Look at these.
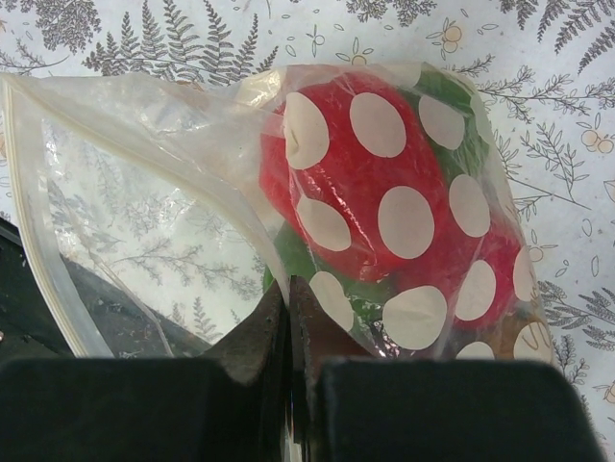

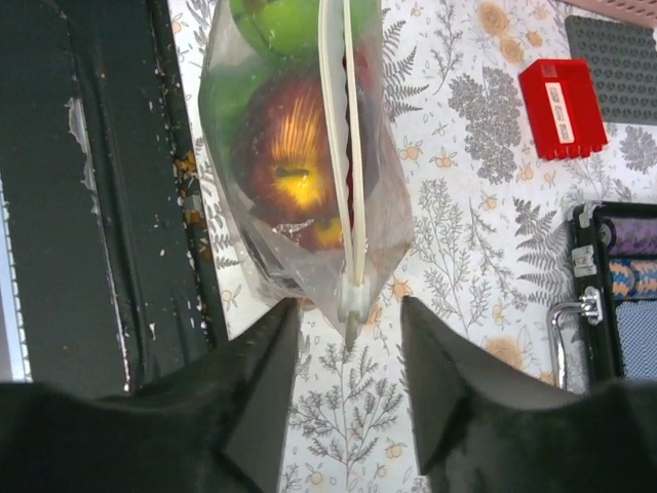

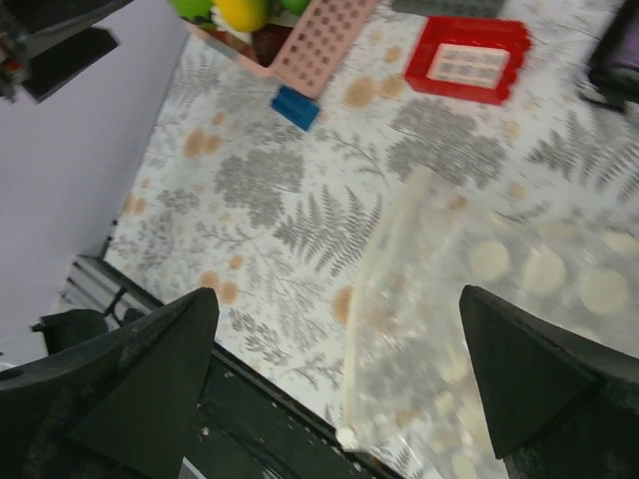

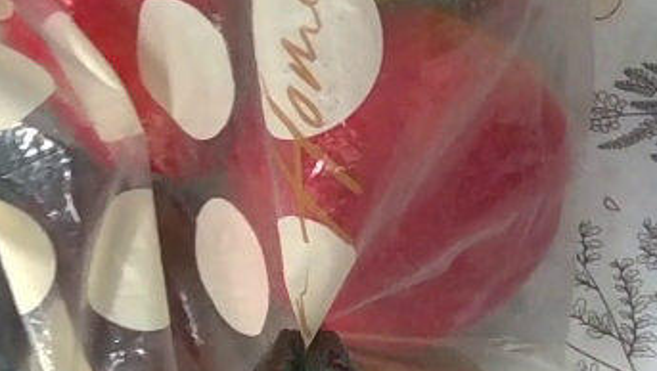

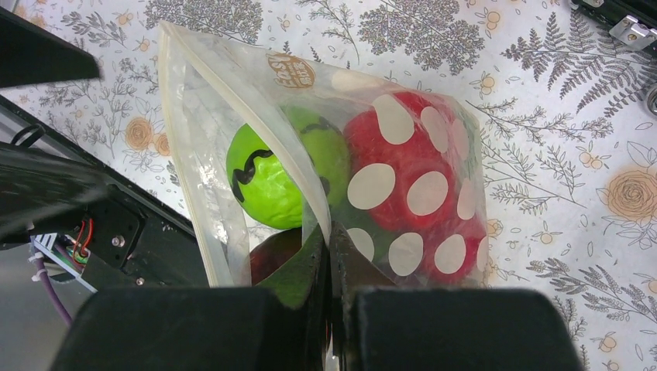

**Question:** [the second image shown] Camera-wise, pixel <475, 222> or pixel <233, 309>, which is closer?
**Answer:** Pixel <233, 309>.

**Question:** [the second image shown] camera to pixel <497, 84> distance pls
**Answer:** Around 46 cm.

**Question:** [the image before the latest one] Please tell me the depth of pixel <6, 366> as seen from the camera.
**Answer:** Around 18 cm.

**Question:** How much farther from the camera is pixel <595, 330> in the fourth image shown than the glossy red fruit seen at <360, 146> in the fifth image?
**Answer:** 5 cm.

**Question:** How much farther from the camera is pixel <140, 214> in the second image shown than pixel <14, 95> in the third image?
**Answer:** 7 cm.

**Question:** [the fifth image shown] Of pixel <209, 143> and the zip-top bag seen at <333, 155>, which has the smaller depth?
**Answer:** The zip-top bag seen at <333, 155>.

